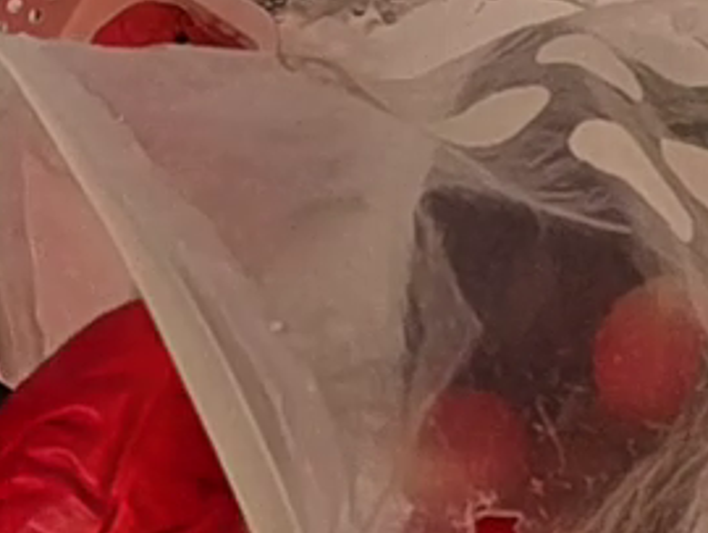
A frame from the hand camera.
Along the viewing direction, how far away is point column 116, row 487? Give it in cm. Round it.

Approximately 12 centimeters.

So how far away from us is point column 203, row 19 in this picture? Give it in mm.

350 millimeters.

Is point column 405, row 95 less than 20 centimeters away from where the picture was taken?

Nope.

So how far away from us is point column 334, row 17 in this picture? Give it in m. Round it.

0.39 meters, roughly.

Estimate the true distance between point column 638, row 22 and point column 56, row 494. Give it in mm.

Somewhere around 280 millimeters.

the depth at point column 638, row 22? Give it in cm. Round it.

Somewhere near 32 centimeters.

